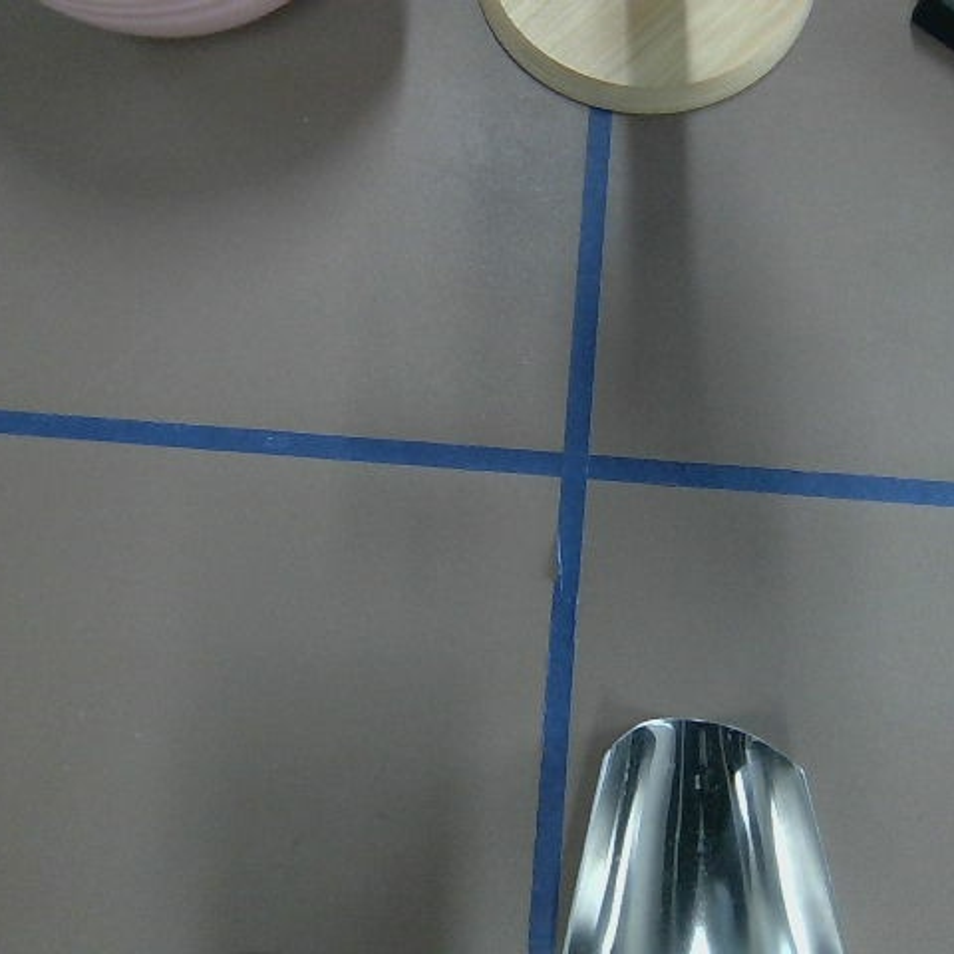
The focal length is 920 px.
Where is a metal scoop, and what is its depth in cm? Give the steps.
Pixel: (694, 845)
Edge pixels: (585, 835), (817, 835)
Span in pixels = 817 - 585 = 232 px
Real span: about 8.3 cm
Distance from the camera = focal length * real span / span in pixels = 920 * 8.3 / 232 = 32.9 cm
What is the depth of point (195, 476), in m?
0.37
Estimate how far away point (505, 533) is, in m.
0.36
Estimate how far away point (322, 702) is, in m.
0.35
